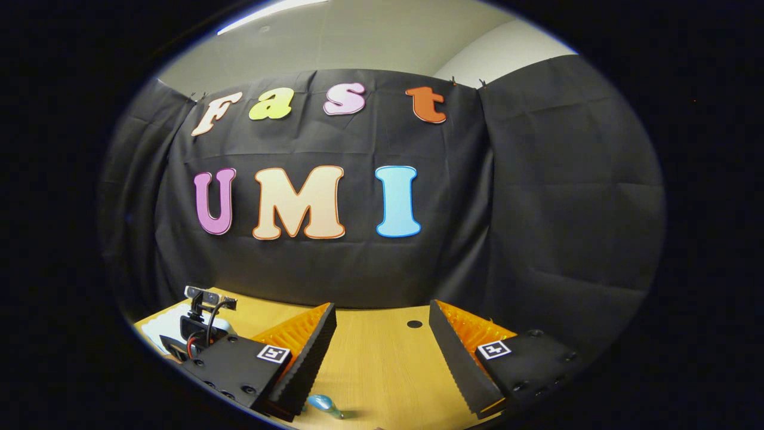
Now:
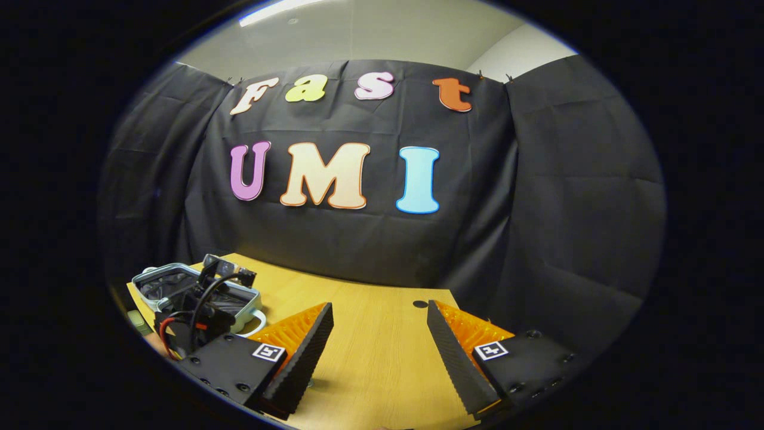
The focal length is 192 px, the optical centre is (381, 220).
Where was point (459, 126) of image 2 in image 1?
[435, 139]
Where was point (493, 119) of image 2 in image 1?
[468, 129]
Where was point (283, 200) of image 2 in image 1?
[255, 234]
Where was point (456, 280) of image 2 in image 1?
[444, 295]
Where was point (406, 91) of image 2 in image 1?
[379, 104]
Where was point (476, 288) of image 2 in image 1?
[464, 299]
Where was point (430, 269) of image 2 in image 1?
[417, 288]
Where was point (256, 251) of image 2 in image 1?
[237, 286]
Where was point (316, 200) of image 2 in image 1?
[291, 232]
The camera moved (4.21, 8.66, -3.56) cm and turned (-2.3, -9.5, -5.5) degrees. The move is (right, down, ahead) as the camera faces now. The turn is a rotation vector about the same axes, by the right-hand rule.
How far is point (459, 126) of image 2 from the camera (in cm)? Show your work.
In image 1: (435, 139)
Lens distortion: too large to triangulate
Estimated depth: about 76.9 cm
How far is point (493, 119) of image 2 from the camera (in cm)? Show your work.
In image 1: (468, 129)
Lens distortion: too large to triangulate
Estimated depth: about 75.5 cm
